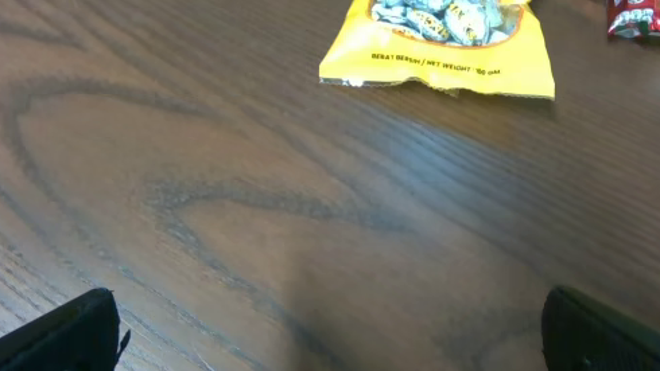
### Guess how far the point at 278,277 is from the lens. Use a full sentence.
The camera sees the point at 278,277 at a depth of 0.182 metres.

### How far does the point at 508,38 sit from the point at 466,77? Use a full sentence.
The 3D distance between the point at 466,77 and the point at 508,38 comes to 0.028 metres.

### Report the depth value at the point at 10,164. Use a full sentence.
Along the camera's viewing axis, the point at 10,164 is 0.193 metres out.

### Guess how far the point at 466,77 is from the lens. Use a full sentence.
Looking through the camera, the point at 466,77 is about 0.205 metres away.

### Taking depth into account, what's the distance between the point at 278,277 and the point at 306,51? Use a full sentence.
The point at 278,277 and the point at 306,51 sit about 0.121 metres from each other.

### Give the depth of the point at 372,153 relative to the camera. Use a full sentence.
The camera sees the point at 372,153 at a depth of 0.209 metres.

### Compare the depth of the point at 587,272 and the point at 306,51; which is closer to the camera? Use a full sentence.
Looking at the point at 587,272 and the point at 306,51, the camera sits closer to the point at 587,272.

